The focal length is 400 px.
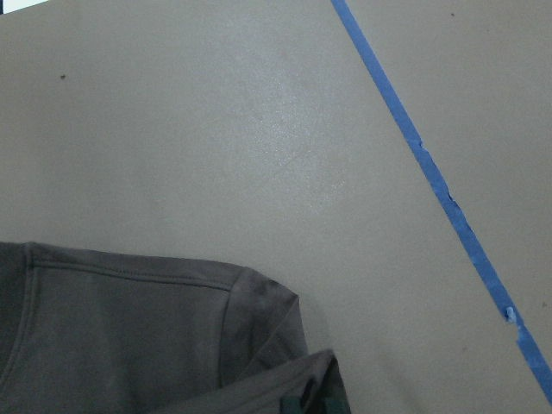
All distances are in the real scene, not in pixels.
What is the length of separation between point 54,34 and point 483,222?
0.340 meters

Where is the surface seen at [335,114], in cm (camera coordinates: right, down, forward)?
(4.1, -6.4, 28.0)

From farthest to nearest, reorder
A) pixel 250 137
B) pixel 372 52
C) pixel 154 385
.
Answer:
pixel 372 52 → pixel 250 137 → pixel 154 385

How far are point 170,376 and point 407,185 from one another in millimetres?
185

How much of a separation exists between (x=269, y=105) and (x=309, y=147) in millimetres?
43

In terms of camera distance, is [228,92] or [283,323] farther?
[228,92]

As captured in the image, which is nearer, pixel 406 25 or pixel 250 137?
pixel 250 137

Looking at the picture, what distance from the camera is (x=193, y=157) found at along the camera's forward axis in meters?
0.271

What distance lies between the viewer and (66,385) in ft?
0.734

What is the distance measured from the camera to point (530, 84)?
0.284 meters

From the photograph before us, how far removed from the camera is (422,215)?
0.253m

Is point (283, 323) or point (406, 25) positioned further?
point (406, 25)

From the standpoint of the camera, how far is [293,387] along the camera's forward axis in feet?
0.504

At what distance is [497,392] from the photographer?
8.60 inches

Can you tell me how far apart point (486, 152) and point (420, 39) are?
10.0 cm

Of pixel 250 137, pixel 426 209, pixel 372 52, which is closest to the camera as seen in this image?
pixel 426 209

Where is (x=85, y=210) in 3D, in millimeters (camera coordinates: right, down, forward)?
(-125, 3, 260)

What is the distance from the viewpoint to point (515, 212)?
25.2 cm

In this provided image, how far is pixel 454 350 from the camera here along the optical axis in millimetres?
226

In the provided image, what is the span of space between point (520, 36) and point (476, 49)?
0.121 feet

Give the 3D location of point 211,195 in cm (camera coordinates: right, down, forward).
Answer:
(-4.3, -0.7, 26.2)

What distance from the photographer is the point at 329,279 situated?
24.2 centimetres

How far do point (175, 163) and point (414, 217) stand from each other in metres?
0.161
